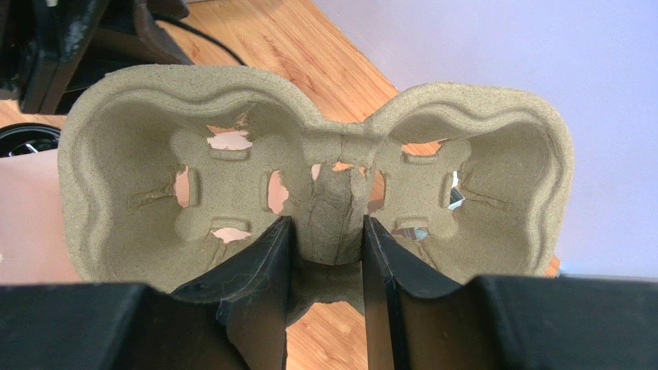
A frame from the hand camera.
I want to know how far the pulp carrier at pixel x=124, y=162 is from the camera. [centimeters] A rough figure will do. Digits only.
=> 13
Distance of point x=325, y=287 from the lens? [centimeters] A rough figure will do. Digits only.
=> 13
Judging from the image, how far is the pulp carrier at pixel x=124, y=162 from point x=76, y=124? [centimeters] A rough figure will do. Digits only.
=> 2
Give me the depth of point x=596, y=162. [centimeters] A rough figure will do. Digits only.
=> 51
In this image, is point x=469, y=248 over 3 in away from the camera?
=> yep
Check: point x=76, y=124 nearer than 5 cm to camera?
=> nope
